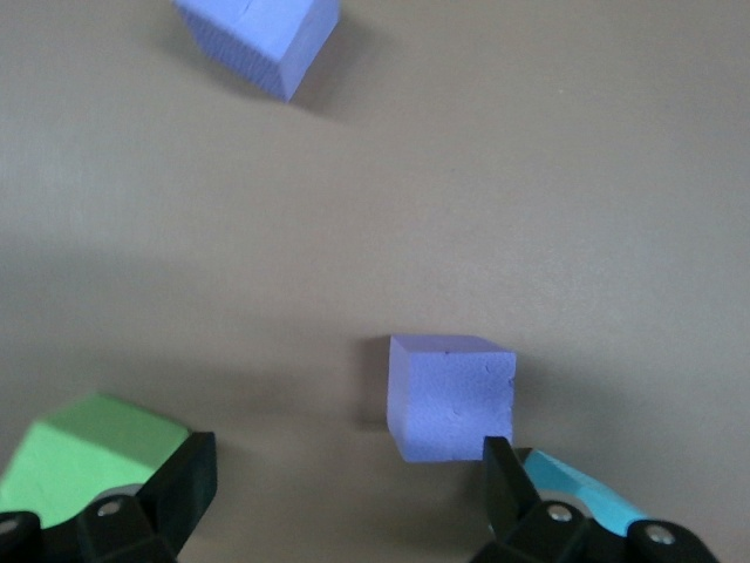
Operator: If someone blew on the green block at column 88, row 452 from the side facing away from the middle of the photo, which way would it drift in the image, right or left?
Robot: right
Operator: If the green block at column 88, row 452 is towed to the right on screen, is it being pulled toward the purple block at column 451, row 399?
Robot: yes
